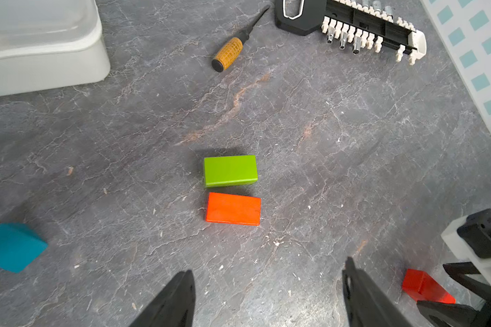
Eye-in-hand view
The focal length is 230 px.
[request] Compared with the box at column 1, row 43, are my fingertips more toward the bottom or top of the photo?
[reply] Bottom.
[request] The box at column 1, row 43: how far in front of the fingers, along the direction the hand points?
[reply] 5.5 in.
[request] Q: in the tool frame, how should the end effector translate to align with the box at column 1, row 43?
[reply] 8.3 in to the left and 3.1 in up.
